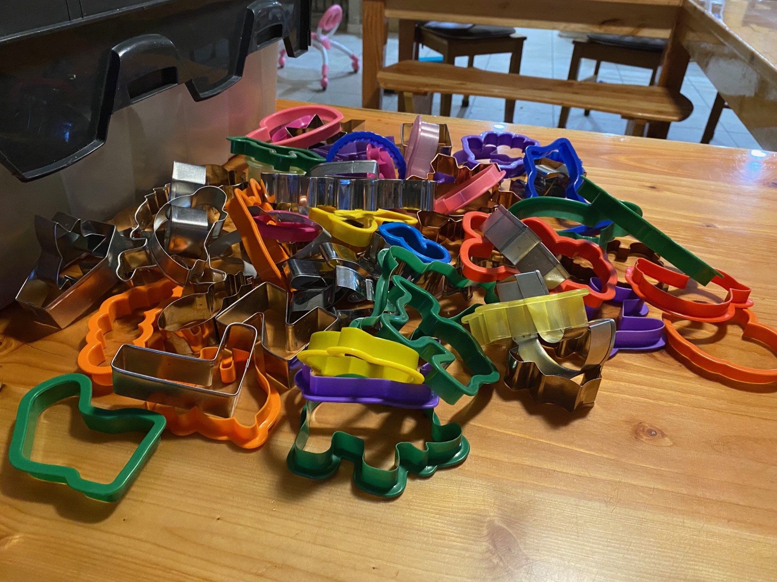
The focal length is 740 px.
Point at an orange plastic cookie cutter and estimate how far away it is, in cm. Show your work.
Position in the image: (231, 424)
Opposite edges: (167, 424), (279, 403)
Size in the image = √((279 − 167)² + (424 − 403)²) = 114 px
True size ≈ 6.2 cm
Distance from the camera = focal length × true size ÷ size in the image = 740 × 6.2 ÷ 114 = 40.2 cm
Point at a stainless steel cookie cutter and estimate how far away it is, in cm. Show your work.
Position in the image: (186, 373)
Opposite edges: (113, 381), (249, 367)
Size in the image = √((249 − 113)² + (381 − 367)²) = 137 px
True size ≈ 7.5 cm
Distance from the camera = focal length × true size ÷ size in the image = 740 × 7.5 ÷ 137 = 40.5 cm
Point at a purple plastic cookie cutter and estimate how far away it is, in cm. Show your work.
Position in the image: (365, 390)
Opposite edges: (295, 382), (438, 397)
Size in the image = √((438 − 295)² + (397 − 382)²) = 144 px
True size ≈ 8.0 cm
Distance from the camera = focal length × true size ÷ size in the image = 740 × 8.0 ÷ 144 = 41.1 cm
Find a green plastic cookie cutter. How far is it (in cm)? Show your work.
Position in the image: (368, 474)
Opposite edges: (286, 458), (468, 454)
Size in the image = √((468 − 286)² + (458 − 454)²) = 182 px
True size ≈ 9.6 cm
Distance from the camera = focal length × true size ÷ size in the image = 740 × 9.6 ÷ 182 = 39.0 cm
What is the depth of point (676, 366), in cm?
47.3
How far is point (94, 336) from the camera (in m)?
0.45
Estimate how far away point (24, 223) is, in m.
0.48
